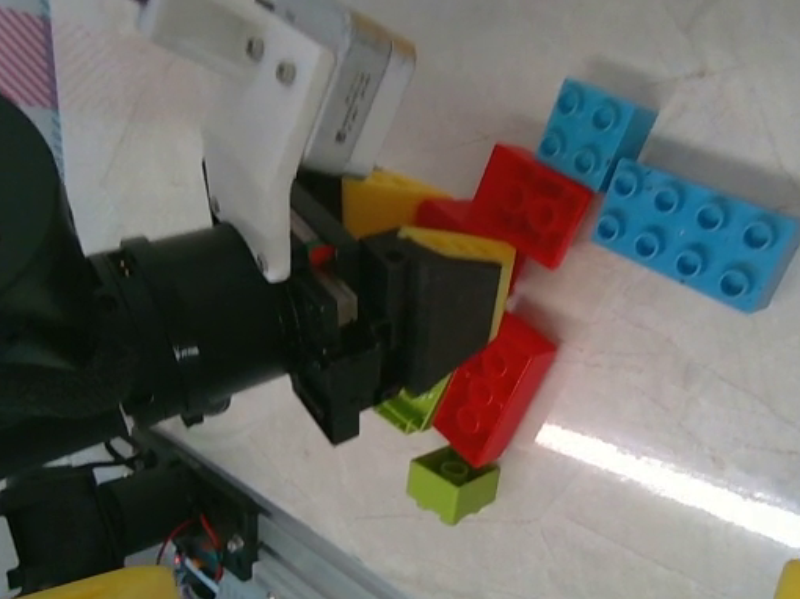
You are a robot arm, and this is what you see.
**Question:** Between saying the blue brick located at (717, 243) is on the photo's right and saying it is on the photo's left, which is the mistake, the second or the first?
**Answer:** the second

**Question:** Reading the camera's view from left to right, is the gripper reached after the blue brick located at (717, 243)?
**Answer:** no

